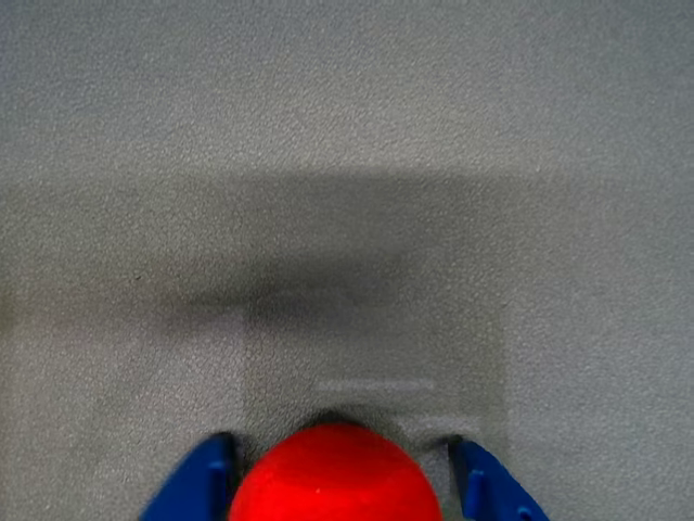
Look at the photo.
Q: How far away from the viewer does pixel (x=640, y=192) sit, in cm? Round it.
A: Around 10 centimetres.
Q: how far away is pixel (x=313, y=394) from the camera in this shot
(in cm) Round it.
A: 9 centimetres, roughly.
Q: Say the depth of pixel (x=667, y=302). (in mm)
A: The camera is 93 millimetres from pixel (x=667, y=302).
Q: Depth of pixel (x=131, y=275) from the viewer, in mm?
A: It's 93 millimetres away.
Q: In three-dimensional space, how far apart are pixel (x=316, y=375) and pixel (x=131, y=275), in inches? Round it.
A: About 2 inches apart.
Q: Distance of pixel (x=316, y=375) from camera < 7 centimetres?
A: no
